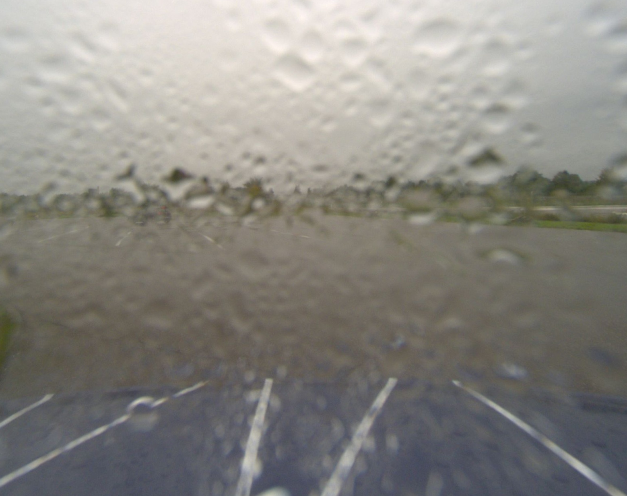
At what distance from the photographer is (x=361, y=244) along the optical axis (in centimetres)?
1277

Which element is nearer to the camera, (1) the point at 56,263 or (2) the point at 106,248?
(1) the point at 56,263

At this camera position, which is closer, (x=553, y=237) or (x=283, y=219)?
(x=553, y=237)

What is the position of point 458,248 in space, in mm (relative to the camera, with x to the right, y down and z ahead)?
(4044, -43, 11216)

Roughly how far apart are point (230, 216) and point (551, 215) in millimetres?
26887

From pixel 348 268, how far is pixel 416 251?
11.1 feet

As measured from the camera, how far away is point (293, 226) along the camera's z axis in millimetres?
22133

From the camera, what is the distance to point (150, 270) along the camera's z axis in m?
8.67

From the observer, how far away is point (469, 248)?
37.0ft

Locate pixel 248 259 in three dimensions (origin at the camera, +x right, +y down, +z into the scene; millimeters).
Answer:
(-1879, 302, 10144)

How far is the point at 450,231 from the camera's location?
52.3 feet

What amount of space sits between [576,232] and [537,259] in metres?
6.05

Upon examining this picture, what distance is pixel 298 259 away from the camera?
10095 mm

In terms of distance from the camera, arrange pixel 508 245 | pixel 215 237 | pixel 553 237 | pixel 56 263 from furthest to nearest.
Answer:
pixel 215 237, pixel 553 237, pixel 508 245, pixel 56 263

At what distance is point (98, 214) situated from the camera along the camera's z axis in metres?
45.3

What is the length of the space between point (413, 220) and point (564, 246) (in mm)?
11326

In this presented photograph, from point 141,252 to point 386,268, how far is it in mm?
8192

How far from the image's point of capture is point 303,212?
36.1m

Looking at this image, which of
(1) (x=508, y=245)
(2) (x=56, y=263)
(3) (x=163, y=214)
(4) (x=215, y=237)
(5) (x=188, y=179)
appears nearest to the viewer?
(2) (x=56, y=263)

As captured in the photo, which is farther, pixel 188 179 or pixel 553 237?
pixel 188 179

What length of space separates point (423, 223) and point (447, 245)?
26.7 feet

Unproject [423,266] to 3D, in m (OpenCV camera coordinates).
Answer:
(2.41, 0.38, 8.86)

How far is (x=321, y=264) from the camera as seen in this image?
9.28 metres
